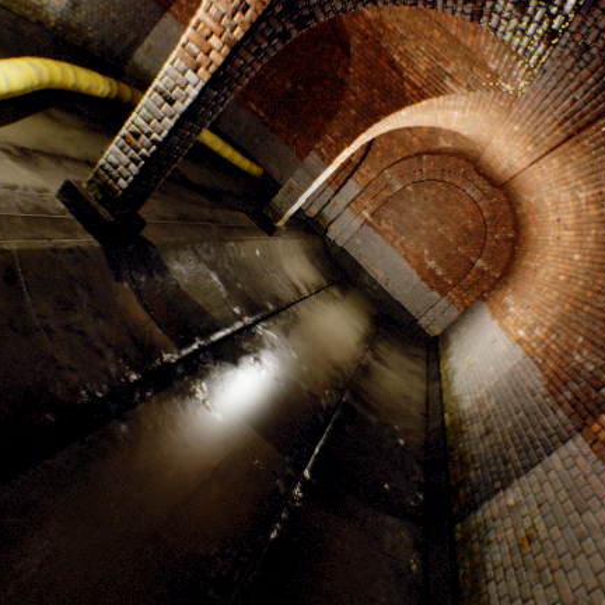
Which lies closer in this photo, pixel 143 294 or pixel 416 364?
pixel 143 294

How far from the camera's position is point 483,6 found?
4137 millimetres

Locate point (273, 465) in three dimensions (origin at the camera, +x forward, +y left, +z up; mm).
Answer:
(4603, 285, -1606)

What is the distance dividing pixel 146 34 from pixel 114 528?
9863 millimetres

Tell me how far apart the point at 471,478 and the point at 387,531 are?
127cm

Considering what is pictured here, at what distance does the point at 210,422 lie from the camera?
14.4ft

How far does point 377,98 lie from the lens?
786cm

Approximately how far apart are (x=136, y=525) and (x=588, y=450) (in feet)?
12.0

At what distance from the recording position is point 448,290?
43.4ft

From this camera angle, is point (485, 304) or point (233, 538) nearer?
point (233, 538)

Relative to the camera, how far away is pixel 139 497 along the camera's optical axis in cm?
326

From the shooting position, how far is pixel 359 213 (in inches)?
525

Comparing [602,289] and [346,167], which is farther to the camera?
[346,167]

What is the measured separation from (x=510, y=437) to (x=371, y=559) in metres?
2.16

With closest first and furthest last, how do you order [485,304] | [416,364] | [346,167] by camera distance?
[416,364] < [485,304] < [346,167]

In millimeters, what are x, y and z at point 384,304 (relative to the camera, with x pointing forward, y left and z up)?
(13801, -2516, -18)

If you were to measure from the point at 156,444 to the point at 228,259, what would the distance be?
3.65m

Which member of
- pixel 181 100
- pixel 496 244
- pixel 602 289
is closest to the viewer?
pixel 181 100

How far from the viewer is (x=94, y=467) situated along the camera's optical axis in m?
3.17

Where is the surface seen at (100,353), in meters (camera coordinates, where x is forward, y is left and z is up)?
(3.76, 1.68, -0.41)

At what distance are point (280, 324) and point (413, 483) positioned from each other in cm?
310

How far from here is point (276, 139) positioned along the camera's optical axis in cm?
1433

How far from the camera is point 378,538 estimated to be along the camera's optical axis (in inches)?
176
